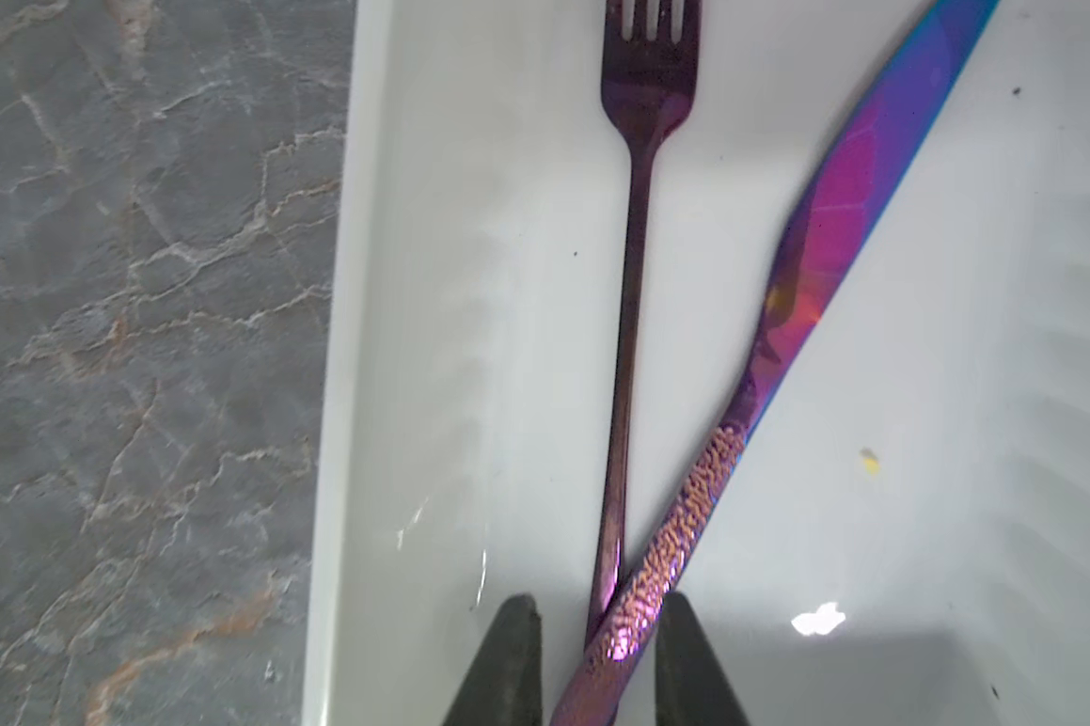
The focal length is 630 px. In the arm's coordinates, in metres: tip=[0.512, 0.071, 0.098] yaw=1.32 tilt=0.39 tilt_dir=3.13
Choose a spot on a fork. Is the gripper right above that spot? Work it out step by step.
Fork: pixel (630, 288)
Going straight down, the gripper lands at: (617, 455)
Offset right in the image: about 0.003 m
Offset up in the image: about 0.043 m
Image right, in the arm's axes = (cos(yaw), sin(yaw)) = (cos(1.32), sin(1.32)) = (0.248, 0.969)
Image up, in the arm's axes = (-sin(yaw), cos(yaw)) = (-0.969, 0.248)
Move = offset right * image right + offset up * image up = 0.003 * (0.248, 0.969) + 0.043 * (-0.969, 0.248) = (-0.041, 0.014) m
New position = tip + move = (0.512, 0.071) + (-0.041, 0.014) = (0.471, 0.085) m
Length of the move = sqrt((-0.041)^2 + 0.014^2) = 0.043 m
Lined up (within 0.02 m)? 0.043 >= 0.02, so no
